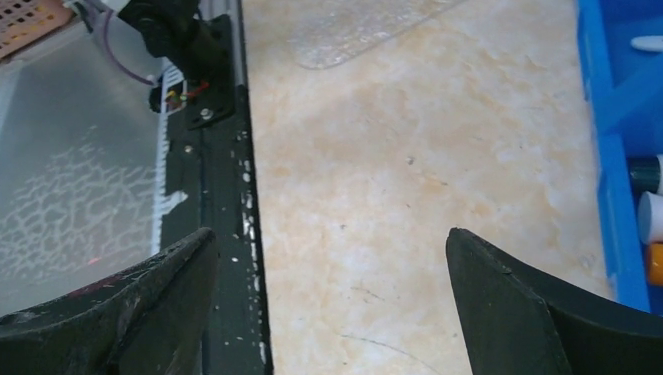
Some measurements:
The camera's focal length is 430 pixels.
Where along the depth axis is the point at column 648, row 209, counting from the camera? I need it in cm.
Looks like 28.0 cm.

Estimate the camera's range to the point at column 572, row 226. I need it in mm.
The camera is 327 mm from the point at column 572, row 226.

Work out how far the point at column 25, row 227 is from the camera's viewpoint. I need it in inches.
It's 23.4 in away.

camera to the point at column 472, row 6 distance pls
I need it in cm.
Estimated at 46.7 cm.

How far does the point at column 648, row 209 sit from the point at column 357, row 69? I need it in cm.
31.7 cm

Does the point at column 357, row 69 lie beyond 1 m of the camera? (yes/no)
no

